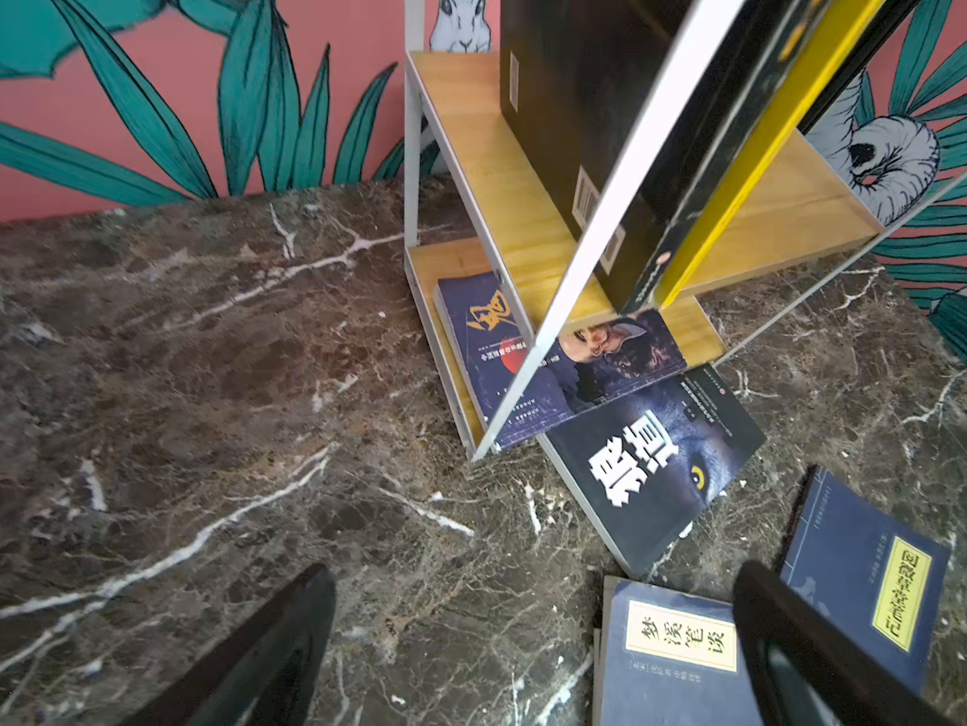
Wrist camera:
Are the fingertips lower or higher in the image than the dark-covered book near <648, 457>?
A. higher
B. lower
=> B
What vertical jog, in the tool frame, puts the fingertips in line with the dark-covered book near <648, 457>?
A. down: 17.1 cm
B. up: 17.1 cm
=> A
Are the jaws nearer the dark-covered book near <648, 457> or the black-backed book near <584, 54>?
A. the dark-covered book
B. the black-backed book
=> B
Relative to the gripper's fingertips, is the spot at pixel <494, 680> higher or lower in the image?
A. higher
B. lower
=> B
